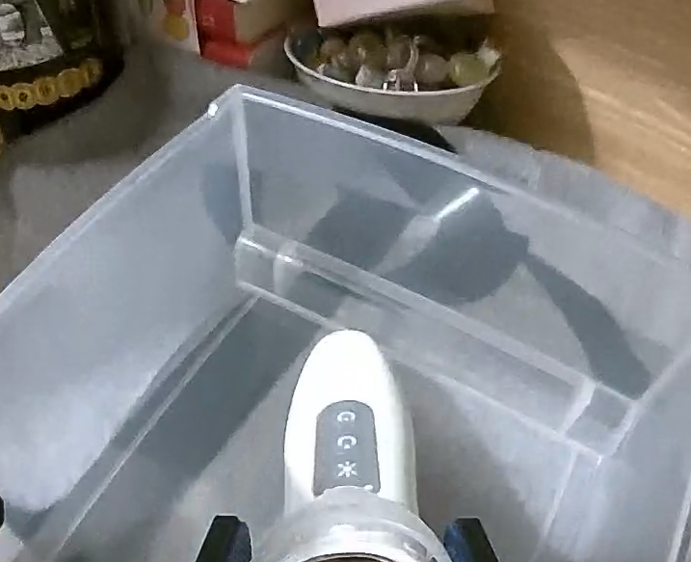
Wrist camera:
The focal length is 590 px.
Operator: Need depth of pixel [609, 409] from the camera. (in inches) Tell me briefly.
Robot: About 7.0 inches.
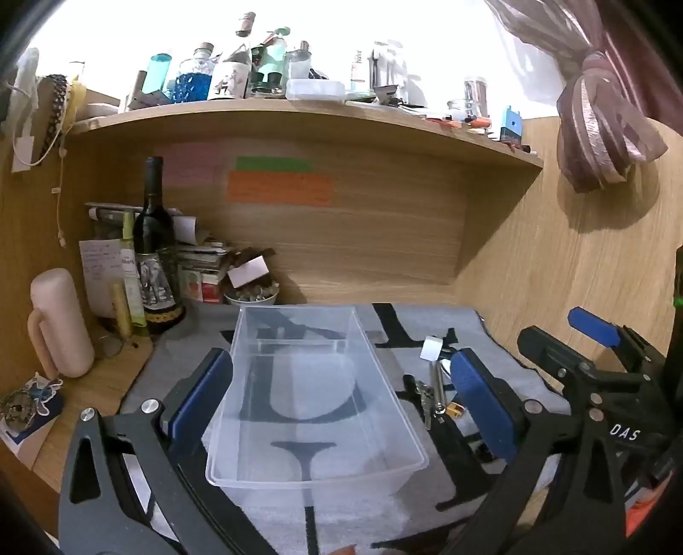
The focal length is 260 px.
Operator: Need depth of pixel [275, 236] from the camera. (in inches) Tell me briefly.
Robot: About 20.0 inches.
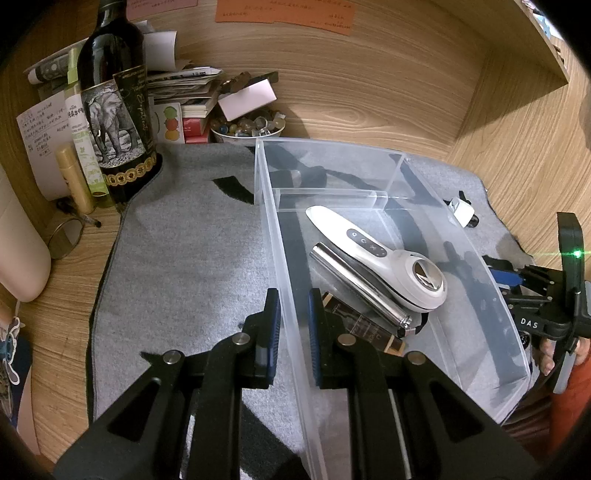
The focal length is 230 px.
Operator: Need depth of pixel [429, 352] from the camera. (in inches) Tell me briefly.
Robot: About 6.0 inches.
